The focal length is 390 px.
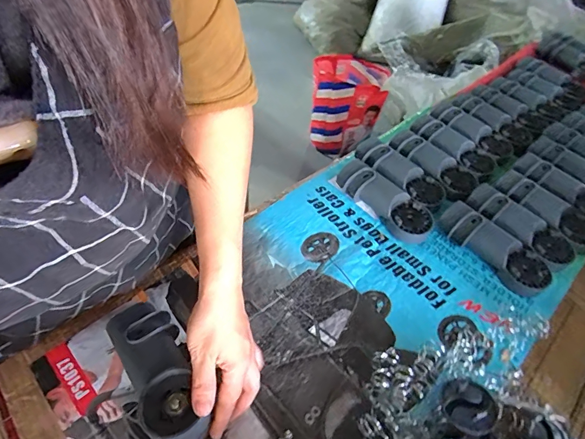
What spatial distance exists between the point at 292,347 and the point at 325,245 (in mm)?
159

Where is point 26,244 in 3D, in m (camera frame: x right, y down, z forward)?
(-0.143, 0.013, 0.210)

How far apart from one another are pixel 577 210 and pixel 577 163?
0.371ft

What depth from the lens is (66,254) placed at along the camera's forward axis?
0.231 metres

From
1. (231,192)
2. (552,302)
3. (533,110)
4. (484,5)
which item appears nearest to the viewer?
(231,192)

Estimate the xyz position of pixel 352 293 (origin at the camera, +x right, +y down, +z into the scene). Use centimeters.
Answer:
(8.1, 9.9, 52.3)

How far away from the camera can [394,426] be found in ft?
1.332

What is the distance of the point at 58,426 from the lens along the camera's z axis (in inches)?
15.69

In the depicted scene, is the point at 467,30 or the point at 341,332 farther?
the point at 467,30

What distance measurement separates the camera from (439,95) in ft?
4.294

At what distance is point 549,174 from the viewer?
2.141 feet

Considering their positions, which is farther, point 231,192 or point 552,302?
point 552,302

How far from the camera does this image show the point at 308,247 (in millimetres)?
568

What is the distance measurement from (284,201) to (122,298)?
269 millimetres

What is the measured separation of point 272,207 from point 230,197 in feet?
0.798

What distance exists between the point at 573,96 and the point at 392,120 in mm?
1198

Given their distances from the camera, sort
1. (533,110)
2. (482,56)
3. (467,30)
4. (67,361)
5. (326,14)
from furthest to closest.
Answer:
1. (326,14)
2. (467,30)
3. (482,56)
4. (533,110)
5. (67,361)

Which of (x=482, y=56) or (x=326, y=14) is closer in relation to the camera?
(x=482, y=56)

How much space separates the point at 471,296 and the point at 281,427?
0.305 m

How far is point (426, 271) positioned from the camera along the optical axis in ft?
1.815

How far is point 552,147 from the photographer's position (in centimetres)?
71.3

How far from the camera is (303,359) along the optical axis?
46.0cm

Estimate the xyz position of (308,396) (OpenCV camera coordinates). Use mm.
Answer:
(18, 197, 434)
